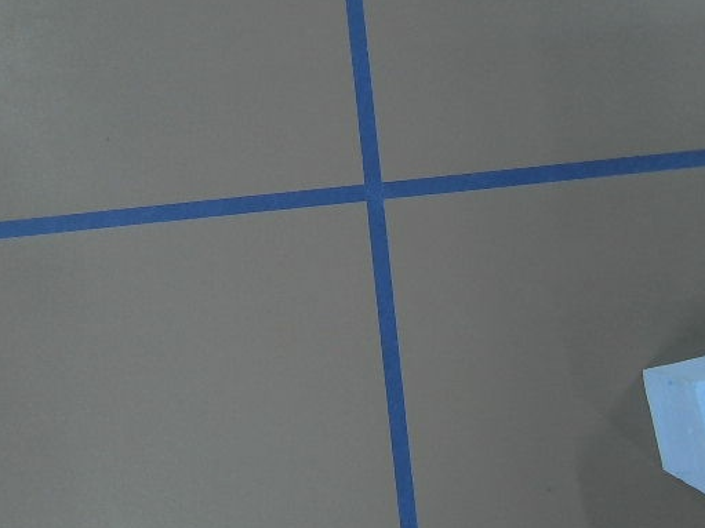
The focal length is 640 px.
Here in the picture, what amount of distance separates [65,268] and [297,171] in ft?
0.484

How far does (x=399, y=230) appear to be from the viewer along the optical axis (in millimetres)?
378

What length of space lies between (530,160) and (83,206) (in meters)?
0.265

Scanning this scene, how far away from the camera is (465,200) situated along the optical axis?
0.379 metres

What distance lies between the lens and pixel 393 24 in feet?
1.262

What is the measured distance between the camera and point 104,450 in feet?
1.226

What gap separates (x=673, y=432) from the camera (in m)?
0.344

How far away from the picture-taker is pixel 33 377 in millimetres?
376

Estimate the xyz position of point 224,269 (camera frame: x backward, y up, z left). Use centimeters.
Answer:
(-37.8, -0.3, 7.5)

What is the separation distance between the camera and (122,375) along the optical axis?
376mm

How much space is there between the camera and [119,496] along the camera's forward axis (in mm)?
372

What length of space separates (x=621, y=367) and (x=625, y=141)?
5.26 inches

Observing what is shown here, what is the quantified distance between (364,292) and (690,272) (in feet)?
0.632

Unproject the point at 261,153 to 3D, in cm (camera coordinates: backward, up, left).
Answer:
(-38.2, 6.5, 5.4)

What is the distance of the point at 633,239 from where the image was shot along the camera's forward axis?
37.6cm

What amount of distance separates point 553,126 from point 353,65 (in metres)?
0.123

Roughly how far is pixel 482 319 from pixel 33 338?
0.264 m

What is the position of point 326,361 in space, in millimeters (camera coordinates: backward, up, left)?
(-375, -58, 15)
